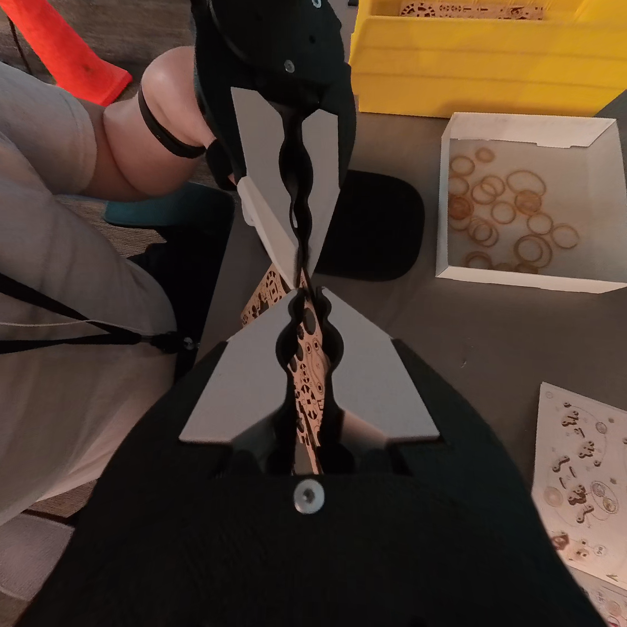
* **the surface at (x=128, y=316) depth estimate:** 331mm
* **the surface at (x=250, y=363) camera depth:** 86mm
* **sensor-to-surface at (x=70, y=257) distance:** 271mm
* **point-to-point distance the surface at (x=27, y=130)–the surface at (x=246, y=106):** 275mm
